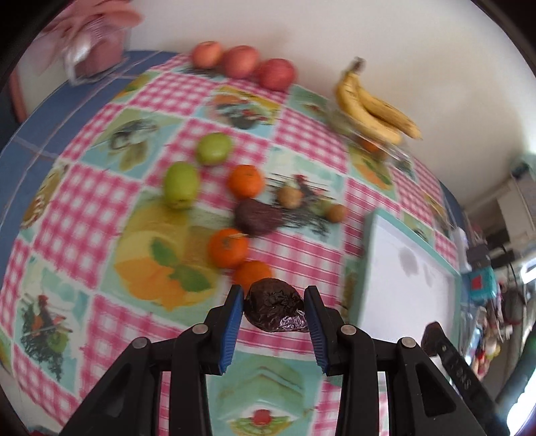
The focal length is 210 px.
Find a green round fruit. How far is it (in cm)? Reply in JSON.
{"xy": [181, 180], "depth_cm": 16.9}
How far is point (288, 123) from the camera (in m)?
0.289
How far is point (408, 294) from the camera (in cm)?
25.2
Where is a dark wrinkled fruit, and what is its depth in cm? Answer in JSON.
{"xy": [272, 305], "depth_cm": 10.8}
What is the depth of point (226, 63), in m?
0.278
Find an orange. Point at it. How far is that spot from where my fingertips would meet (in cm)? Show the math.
Where the fingertips would meet: pixel (271, 289), depth ~ 13.1 cm
Orange: pixel (246, 180), depth ~ 19.6 cm
Forward = object depth - fingertip depth = 19.6 - 13.1 = 6.5 cm
Right of the fingertips ~ -2.4 cm
Down from the fingertips ~ -8.9 cm
Total distance = sqrt(forward**2 + right**2 + down**2) = sqrt(6.5**2 + (-2.4)**2 + (-8.9)**2) = 11.3 cm
